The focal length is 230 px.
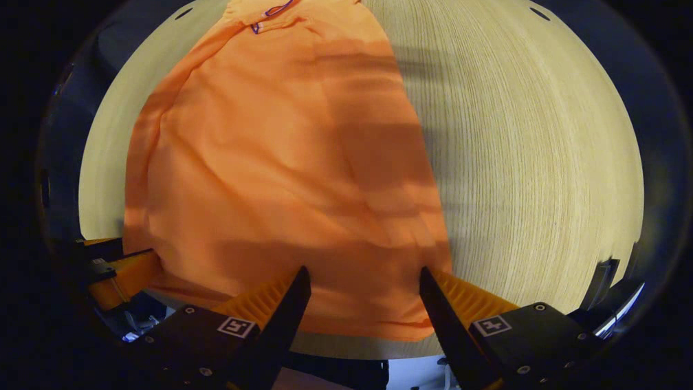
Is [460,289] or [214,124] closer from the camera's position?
[460,289]

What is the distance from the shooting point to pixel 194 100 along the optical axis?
0.560 feet

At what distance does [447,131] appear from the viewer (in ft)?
0.472

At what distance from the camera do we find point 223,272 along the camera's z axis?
15.4 cm

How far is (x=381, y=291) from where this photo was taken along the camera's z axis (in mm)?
142

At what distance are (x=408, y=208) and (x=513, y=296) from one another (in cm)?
13.3

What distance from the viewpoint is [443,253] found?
5.44 inches

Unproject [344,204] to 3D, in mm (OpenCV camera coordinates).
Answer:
(-2, 7, 149)

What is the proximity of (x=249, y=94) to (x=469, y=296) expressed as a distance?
0.236 meters

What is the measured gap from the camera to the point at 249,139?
0.521 feet

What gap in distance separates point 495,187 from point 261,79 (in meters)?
0.220

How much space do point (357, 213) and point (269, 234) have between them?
67 mm

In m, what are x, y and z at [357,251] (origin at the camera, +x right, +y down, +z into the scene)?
(0.007, 0.043, 0.145)

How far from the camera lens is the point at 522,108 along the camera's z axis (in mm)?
139

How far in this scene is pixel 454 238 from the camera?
0.138m

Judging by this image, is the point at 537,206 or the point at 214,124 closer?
the point at 537,206

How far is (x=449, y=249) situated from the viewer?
0.452 ft

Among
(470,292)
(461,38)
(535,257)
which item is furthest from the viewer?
(461,38)

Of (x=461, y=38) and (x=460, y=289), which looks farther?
(x=461, y=38)

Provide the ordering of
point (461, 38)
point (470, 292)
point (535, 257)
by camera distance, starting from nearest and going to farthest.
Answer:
point (470, 292) → point (535, 257) → point (461, 38)

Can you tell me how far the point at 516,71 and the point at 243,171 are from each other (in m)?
0.284

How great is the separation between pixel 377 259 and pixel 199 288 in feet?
0.546

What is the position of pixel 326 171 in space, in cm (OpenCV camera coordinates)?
(-1.4, -1.8, 15.0)
